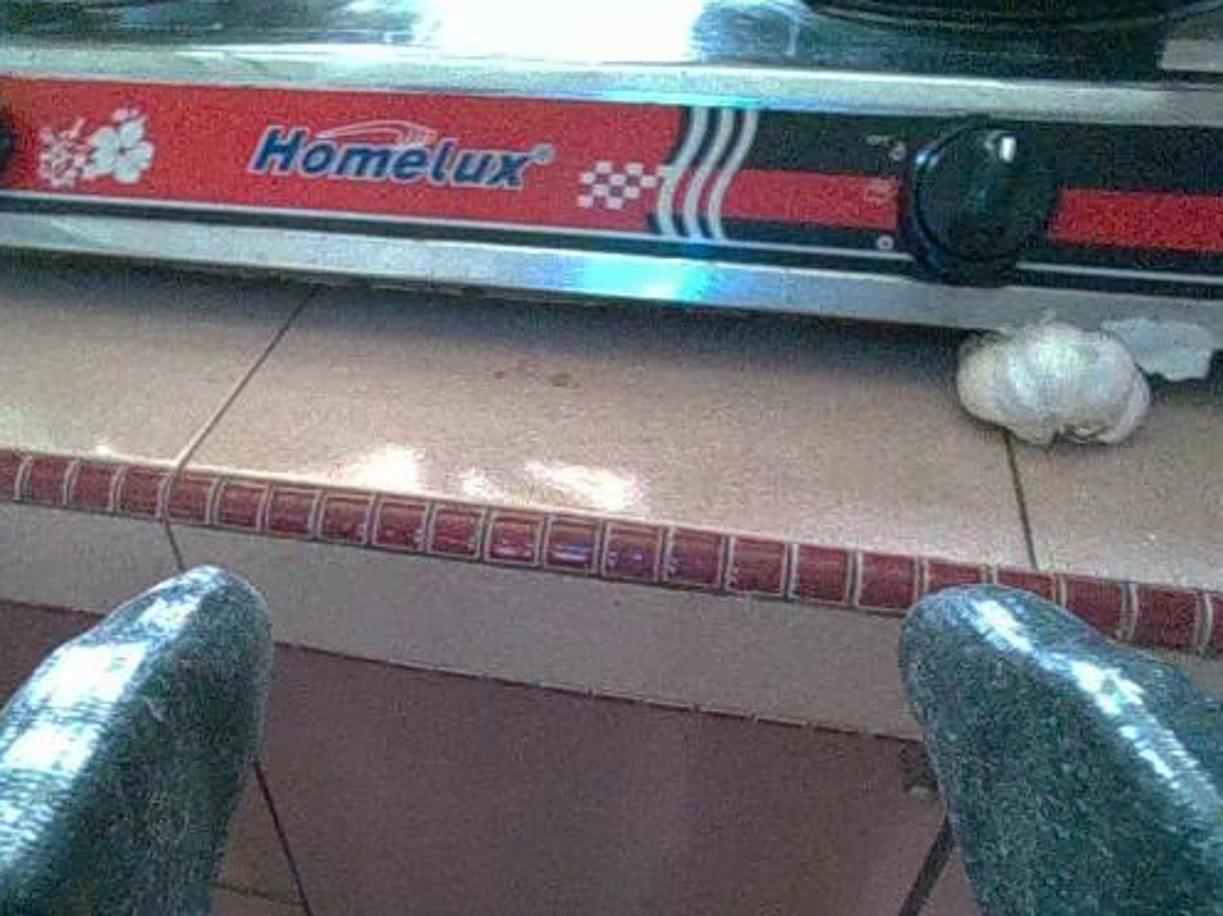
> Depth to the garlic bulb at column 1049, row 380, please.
about 30.2 centimetres
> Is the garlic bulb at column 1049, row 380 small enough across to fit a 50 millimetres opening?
yes
